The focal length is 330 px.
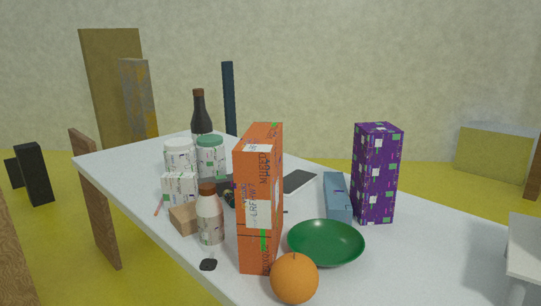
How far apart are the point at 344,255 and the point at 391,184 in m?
0.171

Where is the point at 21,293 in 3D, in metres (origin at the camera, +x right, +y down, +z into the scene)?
(-1.113, 0.629, 1.468)

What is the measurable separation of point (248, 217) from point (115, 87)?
7.661 feet

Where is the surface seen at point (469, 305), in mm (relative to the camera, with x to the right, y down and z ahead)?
(283, 217, 466)

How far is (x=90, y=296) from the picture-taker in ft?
5.413

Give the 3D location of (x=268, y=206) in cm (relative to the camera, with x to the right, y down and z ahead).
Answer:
(-0.3, 7.9, 48.4)

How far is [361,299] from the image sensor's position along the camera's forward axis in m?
0.481

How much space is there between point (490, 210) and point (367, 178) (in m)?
2.240

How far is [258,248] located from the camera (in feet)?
1.685

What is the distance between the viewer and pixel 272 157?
47.8cm

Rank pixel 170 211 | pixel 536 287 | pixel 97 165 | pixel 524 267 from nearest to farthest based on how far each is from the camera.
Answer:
pixel 524 267, pixel 536 287, pixel 170 211, pixel 97 165

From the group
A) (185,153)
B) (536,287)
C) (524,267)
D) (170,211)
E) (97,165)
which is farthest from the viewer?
(97,165)

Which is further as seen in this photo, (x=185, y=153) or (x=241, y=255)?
(x=185, y=153)

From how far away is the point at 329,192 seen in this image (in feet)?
2.338

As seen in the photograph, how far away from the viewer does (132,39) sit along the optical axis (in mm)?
2457

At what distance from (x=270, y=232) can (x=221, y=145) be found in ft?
1.275

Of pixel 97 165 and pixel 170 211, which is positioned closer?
pixel 170 211

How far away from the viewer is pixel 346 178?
2.866 ft

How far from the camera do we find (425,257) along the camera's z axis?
1.854ft

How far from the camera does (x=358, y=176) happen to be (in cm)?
65.6

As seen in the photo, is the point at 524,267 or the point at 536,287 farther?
the point at 536,287

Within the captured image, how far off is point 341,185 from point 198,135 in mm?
399

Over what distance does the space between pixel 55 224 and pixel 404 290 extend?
8.140 feet
